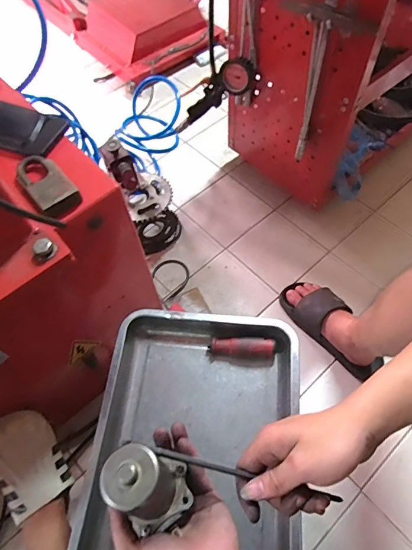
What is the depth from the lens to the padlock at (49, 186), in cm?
47.7
